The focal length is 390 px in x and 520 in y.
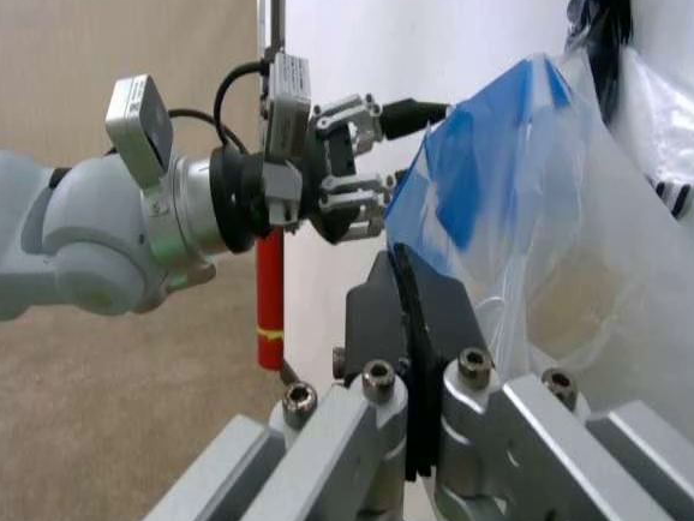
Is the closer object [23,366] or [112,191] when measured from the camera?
[112,191]

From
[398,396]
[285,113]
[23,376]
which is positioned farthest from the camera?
[23,376]

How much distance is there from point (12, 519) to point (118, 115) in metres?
0.735

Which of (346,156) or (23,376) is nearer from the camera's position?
(346,156)

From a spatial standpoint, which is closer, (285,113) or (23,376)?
(285,113)

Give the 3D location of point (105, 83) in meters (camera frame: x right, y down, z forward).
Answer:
(-1.109, -0.609, 1.807)

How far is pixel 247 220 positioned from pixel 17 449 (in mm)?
858

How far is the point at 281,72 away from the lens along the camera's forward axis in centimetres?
26.7

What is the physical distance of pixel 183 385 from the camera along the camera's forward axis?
1064 millimetres

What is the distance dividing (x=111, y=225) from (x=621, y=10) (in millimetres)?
431

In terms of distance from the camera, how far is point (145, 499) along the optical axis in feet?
2.391

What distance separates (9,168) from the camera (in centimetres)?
32.9

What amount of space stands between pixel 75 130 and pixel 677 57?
214.5cm

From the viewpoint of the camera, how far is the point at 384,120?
349 mm

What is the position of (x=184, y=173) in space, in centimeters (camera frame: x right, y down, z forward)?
(-12.6, -5.0, 30.4)

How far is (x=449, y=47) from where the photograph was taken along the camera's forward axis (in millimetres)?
504

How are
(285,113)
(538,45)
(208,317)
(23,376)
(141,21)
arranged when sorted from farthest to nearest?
(141,21) → (208,317) → (23,376) → (538,45) → (285,113)

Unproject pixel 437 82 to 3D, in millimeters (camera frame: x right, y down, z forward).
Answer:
(123, -181, 526)

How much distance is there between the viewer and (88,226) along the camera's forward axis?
303mm

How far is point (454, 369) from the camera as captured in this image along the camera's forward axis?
88mm

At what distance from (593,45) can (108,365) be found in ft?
4.113

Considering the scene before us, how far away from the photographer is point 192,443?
86.7cm

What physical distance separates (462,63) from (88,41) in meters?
1.890
